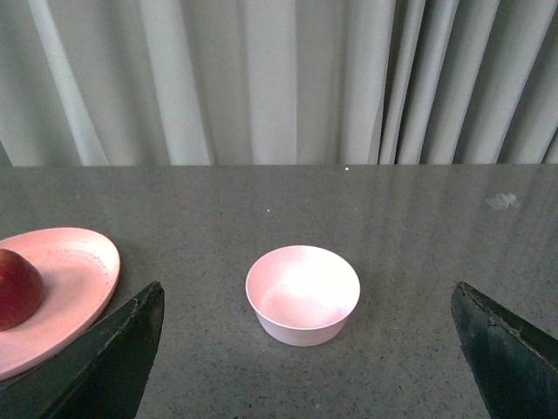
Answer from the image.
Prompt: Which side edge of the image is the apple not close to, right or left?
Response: right

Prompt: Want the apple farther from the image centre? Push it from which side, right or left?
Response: right

